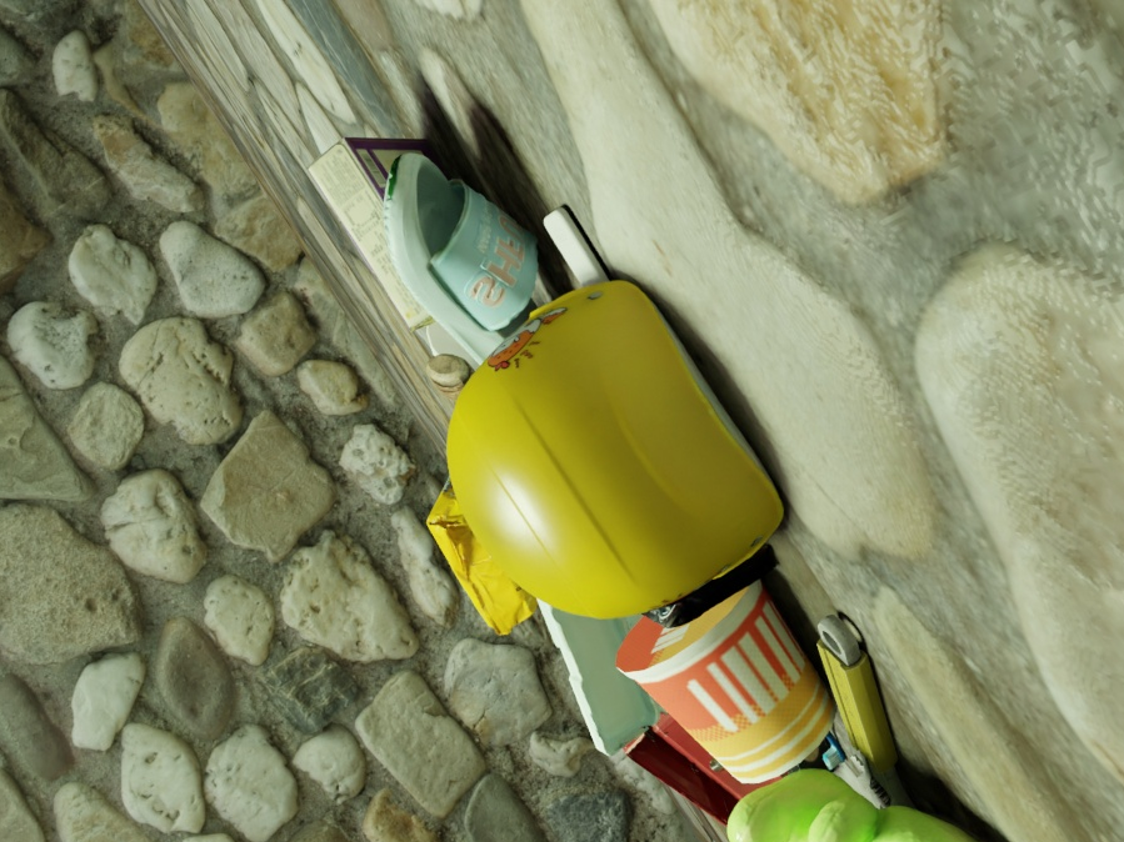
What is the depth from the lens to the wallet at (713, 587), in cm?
81.7
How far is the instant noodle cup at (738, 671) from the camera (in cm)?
83.8
